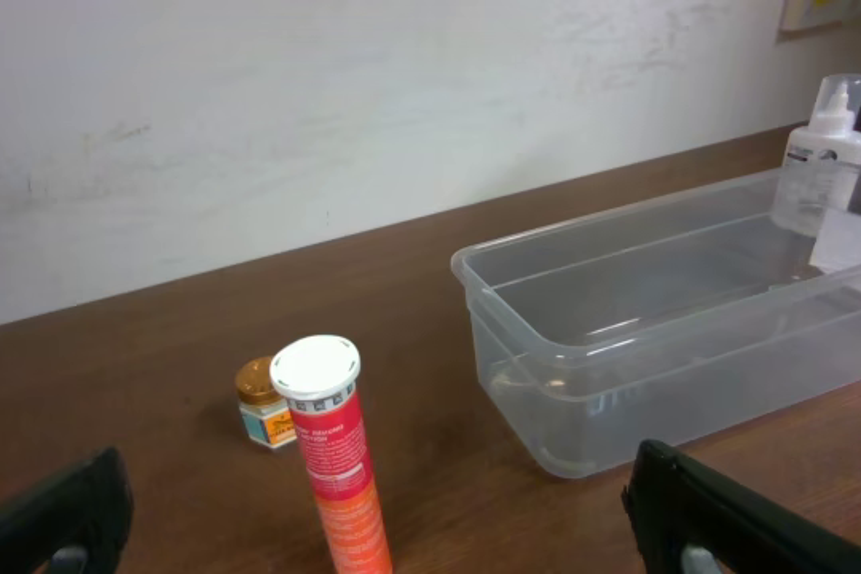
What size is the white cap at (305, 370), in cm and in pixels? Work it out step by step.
Actual span ≈ 3.1 cm
Opposite edges: (273, 381), (358, 353)
Span in the image = √((358 − 273)² + (381 − 353)²) = 89 px
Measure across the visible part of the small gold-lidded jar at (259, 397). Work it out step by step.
Actual span ≈ 5.8 cm
Opposite edges: (248, 363), (276, 446)
Span in the image = √((276 − 248)² + (446 − 363)²) = 88 px
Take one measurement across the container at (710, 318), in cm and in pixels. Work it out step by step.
Actual span ≈ 15.7 cm
Opposite edges: (664, 197), (724, 426)
Span in the image = √((724 − 664)² + (426 − 197)²) = 237 px
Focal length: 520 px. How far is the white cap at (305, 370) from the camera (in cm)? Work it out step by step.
Depth = focal length × actual span ÷ span in the image = 520 × 3.1 ÷ 89 = 18.1 cm
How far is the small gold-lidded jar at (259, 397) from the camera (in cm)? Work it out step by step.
Depth = focal length × actual span ÷ span in the image = 520 × 5.8 ÷ 88 = 34.3 cm
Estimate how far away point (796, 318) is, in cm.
27.1
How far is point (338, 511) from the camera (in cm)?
20.0
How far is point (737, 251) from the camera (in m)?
0.402
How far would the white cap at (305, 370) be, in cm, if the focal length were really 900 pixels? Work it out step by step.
Depth = focal length × actual span ÷ span in the image = 900 × 3.1 ÷ 89 = 31.3 cm
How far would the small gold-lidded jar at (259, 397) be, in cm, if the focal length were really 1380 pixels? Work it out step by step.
Depth = focal length × actual span ÷ span in the image = 1380 × 5.8 ÷ 88 = 91.0 cm
